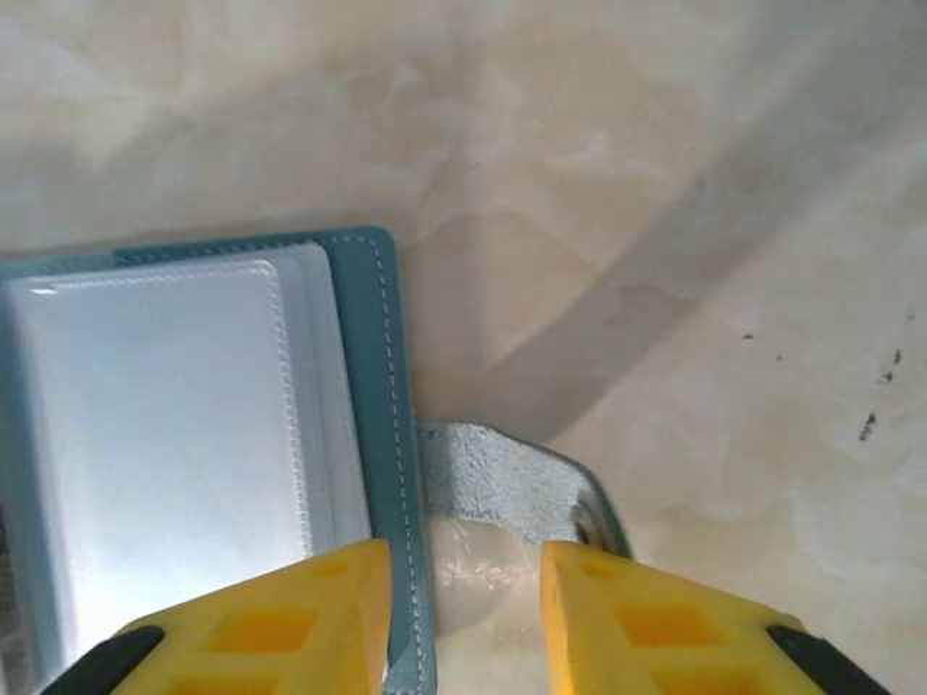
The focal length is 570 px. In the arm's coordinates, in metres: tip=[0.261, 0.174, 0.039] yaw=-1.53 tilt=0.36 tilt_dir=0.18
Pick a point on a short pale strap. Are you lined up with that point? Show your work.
Short pale strap: pixel (500, 500)
Spot straight below the gripper: (473, 502)
Error right in the image ≈ 0.006 m
Error up in the image ≈ 0.001 m
Image right, in the arm's axes = (cos(yaw), sin(yaw)) = (cos(-1.53), sin(-1.53)) = (0.041, -0.999)
Image up, in the arm's axes = (-sin(yaw), cos(yaw)) = (0.999, 0.041)
Move = error right * image right + error up * image up = 0.006 * (0.041, -0.999) + 0.001 * (0.999, 0.041) = (0.001, -0.006) m
Target = tip + move = (0.261, 0.174) + (0.001, -0.006) = (0.262, 0.168) m
Distance to move = sqrt(0.001^2 + (-0.006)^2) = 0.006 m
Lined up (within 0.02 m)? 0.006 < 0.02, so yes
